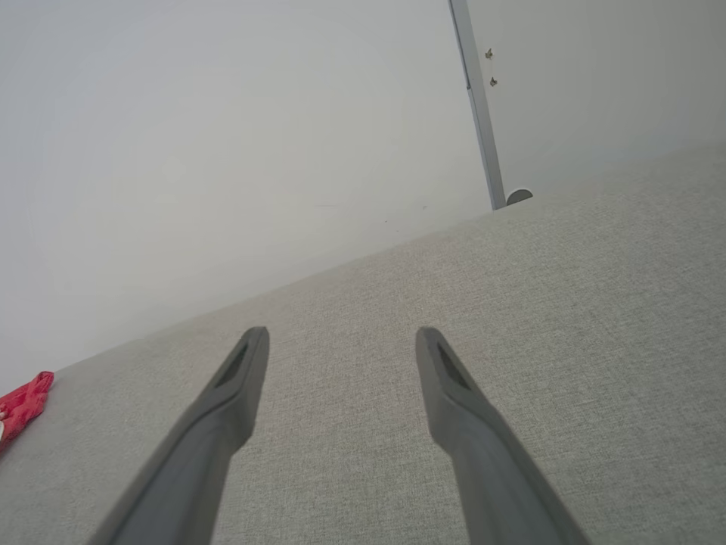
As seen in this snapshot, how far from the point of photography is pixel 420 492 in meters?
0.197

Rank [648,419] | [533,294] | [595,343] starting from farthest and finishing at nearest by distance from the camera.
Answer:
1. [533,294]
2. [595,343]
3. [648,419]

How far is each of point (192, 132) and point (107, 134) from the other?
129mm

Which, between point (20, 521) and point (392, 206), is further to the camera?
point (392, 206)

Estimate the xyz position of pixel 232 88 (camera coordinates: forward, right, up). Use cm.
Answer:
(50.6, -18.3, 25.7)

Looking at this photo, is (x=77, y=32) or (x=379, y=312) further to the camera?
(x=77, y=32)

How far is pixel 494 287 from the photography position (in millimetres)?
301

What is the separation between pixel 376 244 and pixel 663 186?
1.256 feet

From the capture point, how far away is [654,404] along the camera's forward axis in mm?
190

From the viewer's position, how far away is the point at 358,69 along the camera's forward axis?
19.90 inches

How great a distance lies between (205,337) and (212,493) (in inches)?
14.91

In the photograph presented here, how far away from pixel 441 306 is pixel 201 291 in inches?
19.71

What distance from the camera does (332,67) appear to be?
0.502 m

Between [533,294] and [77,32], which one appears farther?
[77,32]

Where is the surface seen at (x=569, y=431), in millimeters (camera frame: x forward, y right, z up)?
(195, 105, -81)

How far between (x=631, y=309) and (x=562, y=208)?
15.2 cm

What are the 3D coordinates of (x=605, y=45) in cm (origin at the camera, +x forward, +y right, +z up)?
(52.8, 33.8, 31.7)

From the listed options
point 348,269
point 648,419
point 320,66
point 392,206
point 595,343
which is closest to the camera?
point 648,419

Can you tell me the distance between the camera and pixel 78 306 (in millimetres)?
659

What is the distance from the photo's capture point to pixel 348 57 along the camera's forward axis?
0.497 m

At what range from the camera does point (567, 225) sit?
1.111 feet

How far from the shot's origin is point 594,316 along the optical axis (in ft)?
0.806

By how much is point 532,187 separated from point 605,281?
1.327 feet
